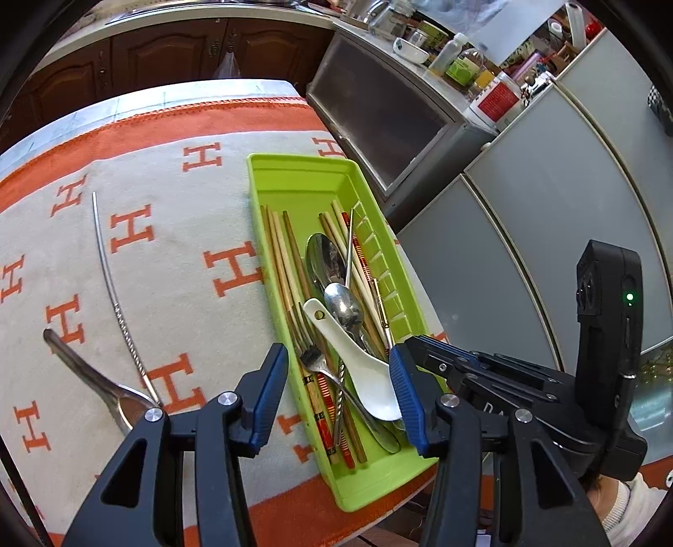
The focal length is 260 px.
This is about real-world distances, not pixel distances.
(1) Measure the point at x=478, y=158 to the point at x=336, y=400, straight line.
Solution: 54.6 centimetres
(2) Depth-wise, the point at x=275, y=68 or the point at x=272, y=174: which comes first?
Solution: The point at x=272, y=174
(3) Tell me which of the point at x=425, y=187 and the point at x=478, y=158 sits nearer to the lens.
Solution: The point at x=478, y=158
